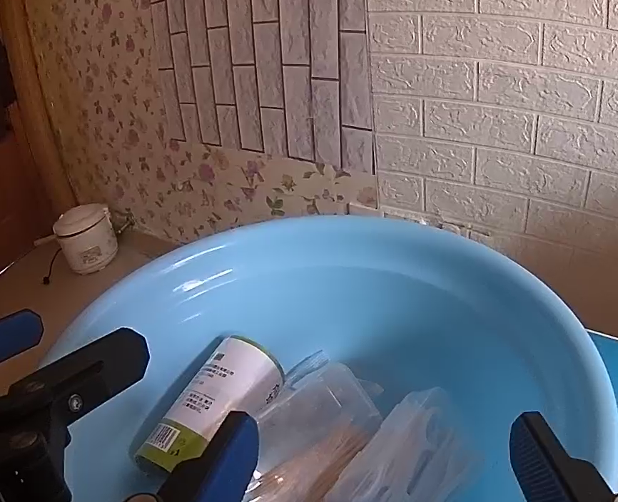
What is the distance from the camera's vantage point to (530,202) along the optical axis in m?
0.675

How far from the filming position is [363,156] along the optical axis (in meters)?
0.848

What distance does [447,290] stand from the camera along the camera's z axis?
0.228 metres

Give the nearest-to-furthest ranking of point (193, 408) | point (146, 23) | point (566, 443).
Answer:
point (566, 443)
point (193, 408)
point (146, 23)

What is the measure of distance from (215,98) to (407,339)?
93.0cm

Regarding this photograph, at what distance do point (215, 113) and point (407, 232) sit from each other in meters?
0.914

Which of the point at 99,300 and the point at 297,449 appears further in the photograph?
the point at 99,300

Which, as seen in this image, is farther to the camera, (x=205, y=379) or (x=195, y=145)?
(x=195, y=145)

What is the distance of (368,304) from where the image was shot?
0.857 feet

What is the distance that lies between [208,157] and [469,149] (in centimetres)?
71.0

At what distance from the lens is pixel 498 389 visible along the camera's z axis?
19.0 cm

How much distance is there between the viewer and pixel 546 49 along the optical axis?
53.6cm

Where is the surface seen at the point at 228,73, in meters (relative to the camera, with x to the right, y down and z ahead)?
(-0.198, -0.414, 0.952)

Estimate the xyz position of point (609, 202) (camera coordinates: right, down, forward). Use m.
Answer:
(0.474, -0.091, 0.580)

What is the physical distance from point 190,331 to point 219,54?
2.828ft

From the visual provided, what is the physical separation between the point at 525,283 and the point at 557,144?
533 mm

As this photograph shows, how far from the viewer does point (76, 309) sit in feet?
4.576

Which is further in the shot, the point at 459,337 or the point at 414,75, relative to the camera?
the point at 414,75

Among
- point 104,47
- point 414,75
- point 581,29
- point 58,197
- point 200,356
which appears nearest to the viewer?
point 200,356

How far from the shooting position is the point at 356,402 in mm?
194

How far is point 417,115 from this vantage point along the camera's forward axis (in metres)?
0.731

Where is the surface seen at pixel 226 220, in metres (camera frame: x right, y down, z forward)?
(-0.236, -0.088, 1.236)

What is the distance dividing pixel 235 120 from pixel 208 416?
35.73 inches
